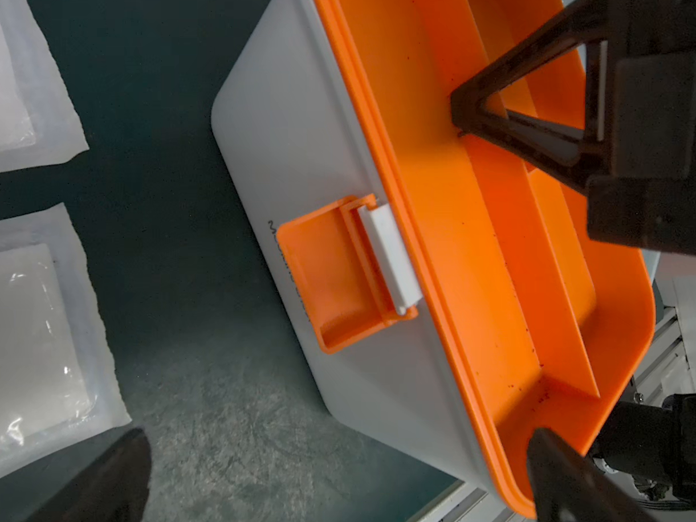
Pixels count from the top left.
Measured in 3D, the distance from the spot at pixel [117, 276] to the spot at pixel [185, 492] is 11 cm.
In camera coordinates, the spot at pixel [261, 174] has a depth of 19 cm.
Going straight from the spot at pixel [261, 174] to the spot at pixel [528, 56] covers 13 cm.
